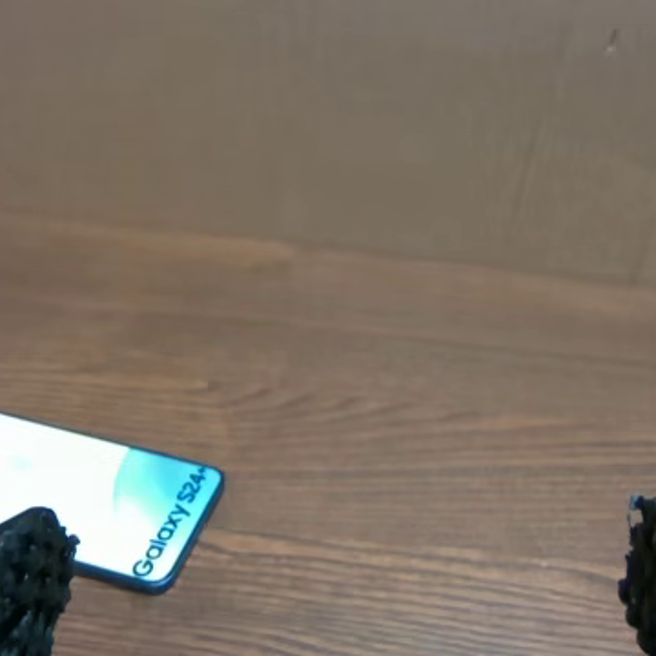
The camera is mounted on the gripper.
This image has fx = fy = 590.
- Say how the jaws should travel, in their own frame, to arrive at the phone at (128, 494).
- left by 0.114 metres / down by 0.134 metres / forward by 0.159 metres
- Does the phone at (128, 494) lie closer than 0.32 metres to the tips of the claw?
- yes
